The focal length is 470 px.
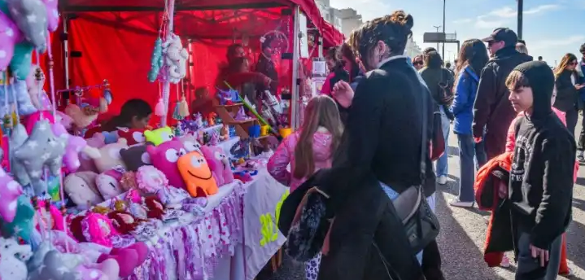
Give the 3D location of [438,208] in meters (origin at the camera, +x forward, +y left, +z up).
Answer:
(5.42, -1.70, -0.80)

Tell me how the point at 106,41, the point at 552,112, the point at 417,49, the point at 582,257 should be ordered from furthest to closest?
the point at 417,49 > the point at 106,41 > the point at 582,257 > the point at 552,112

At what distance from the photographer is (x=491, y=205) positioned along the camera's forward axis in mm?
2592

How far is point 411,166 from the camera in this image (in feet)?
6.40

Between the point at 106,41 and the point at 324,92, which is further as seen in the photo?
the point at 106,41

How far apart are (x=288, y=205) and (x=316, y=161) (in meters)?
0.92

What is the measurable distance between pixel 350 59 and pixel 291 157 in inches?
75.5

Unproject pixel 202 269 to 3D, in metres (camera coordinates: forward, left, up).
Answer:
(2.57, 0.50, -0.71)

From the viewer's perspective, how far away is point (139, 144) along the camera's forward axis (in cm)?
308

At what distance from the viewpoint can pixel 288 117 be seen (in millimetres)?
5230

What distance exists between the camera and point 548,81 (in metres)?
2.30

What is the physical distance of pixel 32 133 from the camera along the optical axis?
1326mm

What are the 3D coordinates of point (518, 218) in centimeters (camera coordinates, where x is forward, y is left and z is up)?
(237, -114, -40)

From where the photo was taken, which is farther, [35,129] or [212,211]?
[212,211]

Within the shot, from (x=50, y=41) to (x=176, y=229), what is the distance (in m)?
1.31

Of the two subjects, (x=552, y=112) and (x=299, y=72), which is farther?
(x=299, y=72)

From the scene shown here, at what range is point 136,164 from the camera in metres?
2.88

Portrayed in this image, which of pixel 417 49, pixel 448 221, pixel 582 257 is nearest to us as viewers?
pixel 582 257

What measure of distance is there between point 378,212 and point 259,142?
119 inches

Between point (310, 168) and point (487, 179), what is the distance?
3.38 ft

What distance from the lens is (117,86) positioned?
279 inches

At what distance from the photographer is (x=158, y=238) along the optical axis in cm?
225

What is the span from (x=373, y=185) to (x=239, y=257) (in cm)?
163
